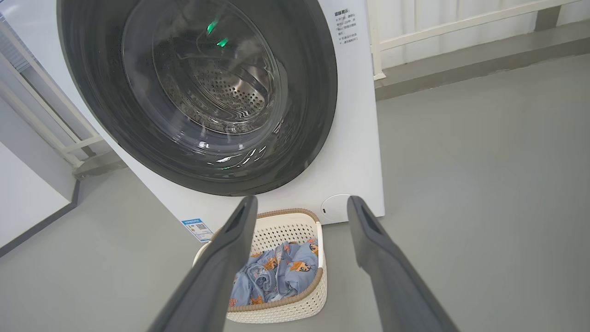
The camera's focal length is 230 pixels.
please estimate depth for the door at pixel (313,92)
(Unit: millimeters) I'd say 361 mm.
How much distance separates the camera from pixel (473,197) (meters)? 0.57 m.
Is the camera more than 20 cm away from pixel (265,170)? Yep
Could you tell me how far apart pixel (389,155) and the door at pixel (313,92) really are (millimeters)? It's about 537 mm.
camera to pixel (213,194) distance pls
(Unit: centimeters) Maybe 54 cm.
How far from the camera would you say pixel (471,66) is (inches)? It's roughly 40 in from the lens.
